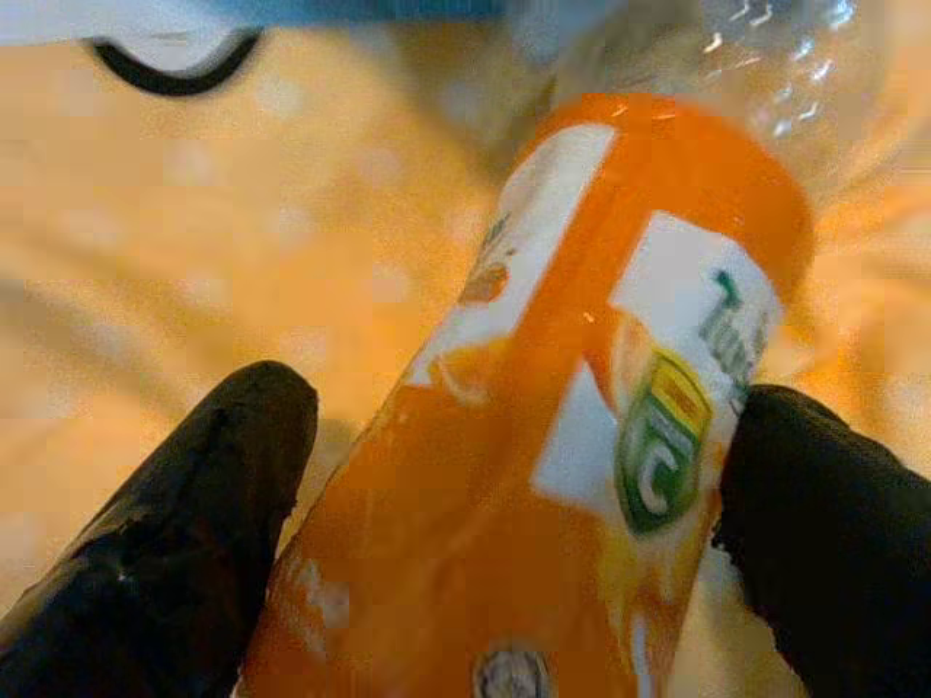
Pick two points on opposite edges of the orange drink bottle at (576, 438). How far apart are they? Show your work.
Real span ~ 4.8 cm
Edges: (400, 379), (724, 489)
Span in the image = sqrt((724 - 400)**2 + (489 - 379)**2) = 342 px
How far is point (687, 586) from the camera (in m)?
0.076
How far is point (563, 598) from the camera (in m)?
0.065
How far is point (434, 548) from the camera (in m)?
0.065
